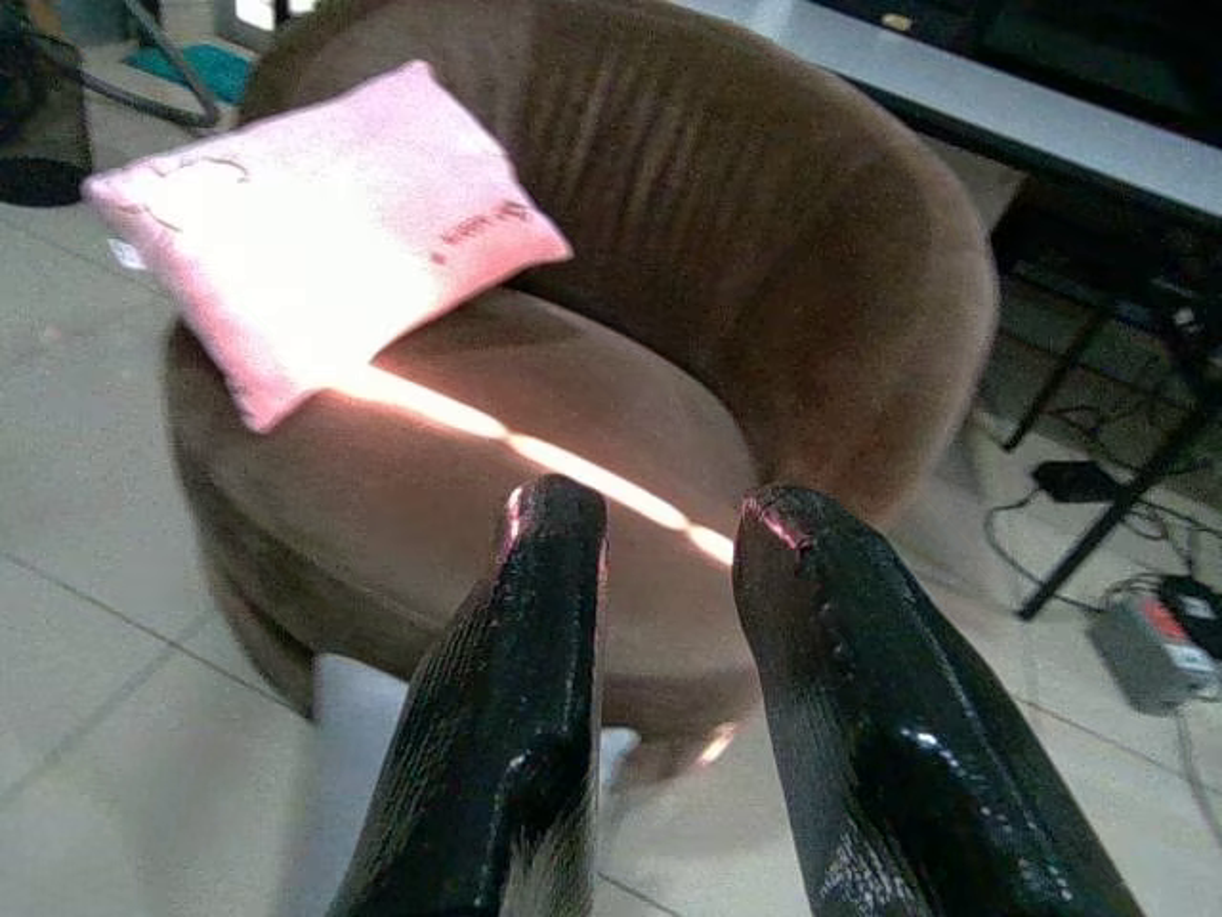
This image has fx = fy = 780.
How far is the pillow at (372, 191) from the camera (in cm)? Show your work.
Real span ~ 34.6 cm
Opposite edges: (180, 303), (481, 129)
Span in pixels = sqrt((481 - 180)**2 + (303 - 129)**2) = 348 px
Distance from the camera = focal length * real span / span in pixels = 780 * 34.6 / 348 = 77.6 cm
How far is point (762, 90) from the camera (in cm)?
92.5
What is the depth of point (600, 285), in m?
1.01
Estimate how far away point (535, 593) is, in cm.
7.1
